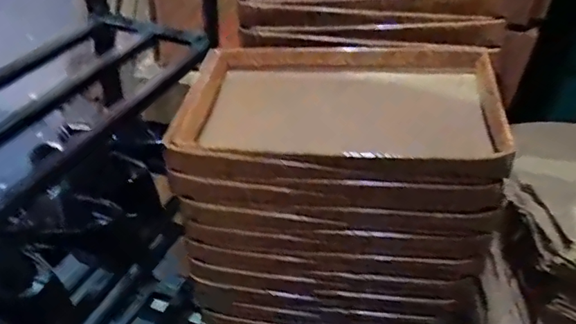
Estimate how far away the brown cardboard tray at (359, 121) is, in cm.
58.8
